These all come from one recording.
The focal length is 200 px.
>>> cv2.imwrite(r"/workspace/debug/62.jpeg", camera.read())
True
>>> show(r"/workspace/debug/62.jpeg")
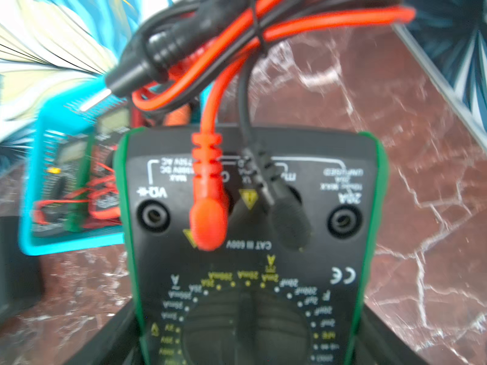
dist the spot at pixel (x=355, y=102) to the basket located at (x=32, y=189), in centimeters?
56.2 centimeters
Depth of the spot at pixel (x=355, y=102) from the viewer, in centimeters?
32.8 centimeters
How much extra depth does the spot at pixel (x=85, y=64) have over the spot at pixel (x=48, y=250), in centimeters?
9.9 centimeters
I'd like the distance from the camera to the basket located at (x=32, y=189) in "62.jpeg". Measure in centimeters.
35.3 centimeters
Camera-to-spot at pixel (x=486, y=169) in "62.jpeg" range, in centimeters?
26.8 centimeters
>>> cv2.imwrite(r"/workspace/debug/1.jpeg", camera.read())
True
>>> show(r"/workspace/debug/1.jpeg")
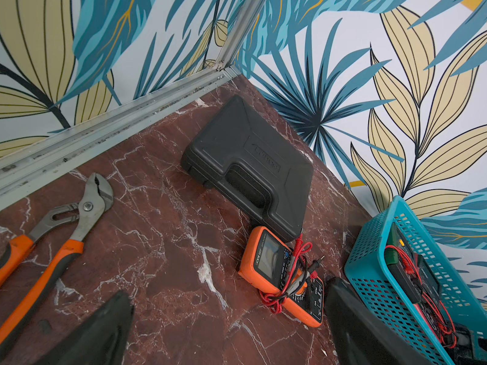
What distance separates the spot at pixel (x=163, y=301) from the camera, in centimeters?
25.5 centimeters
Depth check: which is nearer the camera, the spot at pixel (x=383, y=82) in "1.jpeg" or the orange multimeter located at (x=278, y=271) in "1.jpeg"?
the orange multimeter located at (x=278, y=271) in "1.jpeg"
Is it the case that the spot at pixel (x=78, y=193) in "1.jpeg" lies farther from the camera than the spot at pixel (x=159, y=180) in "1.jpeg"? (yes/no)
no
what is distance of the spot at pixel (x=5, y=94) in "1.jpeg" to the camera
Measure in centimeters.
20.6 centimeters
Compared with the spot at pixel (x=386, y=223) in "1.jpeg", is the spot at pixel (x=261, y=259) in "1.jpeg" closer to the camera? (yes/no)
yes
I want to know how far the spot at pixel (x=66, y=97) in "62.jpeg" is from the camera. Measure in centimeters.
37.2 centimeters
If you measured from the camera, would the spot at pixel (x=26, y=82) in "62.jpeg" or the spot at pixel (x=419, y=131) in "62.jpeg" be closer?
the spot at pixel (x=419, y=131) in "62.jpeg"
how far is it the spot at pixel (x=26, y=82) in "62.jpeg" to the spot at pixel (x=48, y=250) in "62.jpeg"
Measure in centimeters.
32.7 centimeters
